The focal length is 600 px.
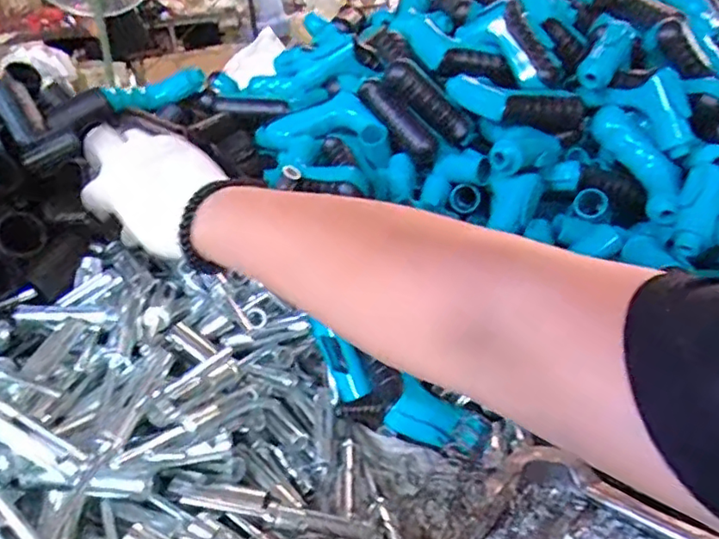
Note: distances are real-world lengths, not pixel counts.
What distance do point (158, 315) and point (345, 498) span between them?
200 mm

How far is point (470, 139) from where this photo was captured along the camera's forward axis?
2.161 ft

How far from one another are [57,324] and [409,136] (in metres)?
0.38

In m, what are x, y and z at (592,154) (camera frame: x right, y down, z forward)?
(0.263, -0.129, 0.676)

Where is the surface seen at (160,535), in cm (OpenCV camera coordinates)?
(-12.0, 16.0, 36.5)

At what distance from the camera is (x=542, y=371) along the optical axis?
0.855 ft

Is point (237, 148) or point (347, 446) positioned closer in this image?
point (347, 446)

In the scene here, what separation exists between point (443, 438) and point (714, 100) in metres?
0.47

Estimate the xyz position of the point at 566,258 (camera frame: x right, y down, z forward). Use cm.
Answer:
(10.0, -0.5, 29.2)

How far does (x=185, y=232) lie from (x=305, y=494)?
0.712ft

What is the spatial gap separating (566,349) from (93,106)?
51.6cm

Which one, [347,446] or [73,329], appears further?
[347,446]

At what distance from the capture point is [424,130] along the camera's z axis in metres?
0.63

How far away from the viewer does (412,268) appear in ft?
1.01

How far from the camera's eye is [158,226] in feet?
1.52

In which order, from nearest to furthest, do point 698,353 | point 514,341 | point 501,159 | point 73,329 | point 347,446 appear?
point 698,353
point 514,341
point 73,329
point 347,446
point 501,159

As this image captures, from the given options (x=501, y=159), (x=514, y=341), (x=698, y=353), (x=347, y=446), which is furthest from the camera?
(x=501, y=159)

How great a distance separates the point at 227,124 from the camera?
0.71 meters

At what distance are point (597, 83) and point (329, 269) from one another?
0.45m

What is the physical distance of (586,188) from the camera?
2.015ft

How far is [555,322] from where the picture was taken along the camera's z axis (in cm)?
27.0

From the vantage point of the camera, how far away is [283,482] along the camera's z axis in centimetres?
45.6

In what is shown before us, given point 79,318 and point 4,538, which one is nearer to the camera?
point 4,538
